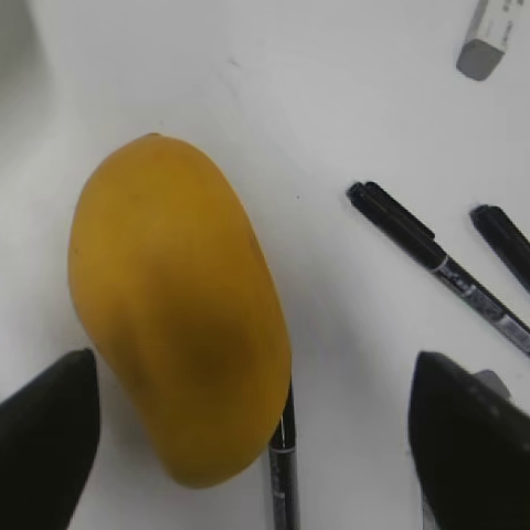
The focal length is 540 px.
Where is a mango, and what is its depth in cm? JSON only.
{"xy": [176, 297], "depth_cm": 15.3}
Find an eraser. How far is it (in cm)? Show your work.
Pixel: (485, 49)
Edge pixels: (469, 29), (508, 43)
Size in the image = sqrt((508 - 469)^2 + (43 - 29)^2) = 41 px
Physical size: about 1.8 cm
Depth = focal length * physical size / size in the image = 540 * 1.8 / 41 = 23.7 cm
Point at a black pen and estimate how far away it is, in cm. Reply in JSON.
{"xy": [371, 201], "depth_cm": 22.3}
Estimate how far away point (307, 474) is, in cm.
22.7
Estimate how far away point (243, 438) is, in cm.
16.2
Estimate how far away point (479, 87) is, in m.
0.240
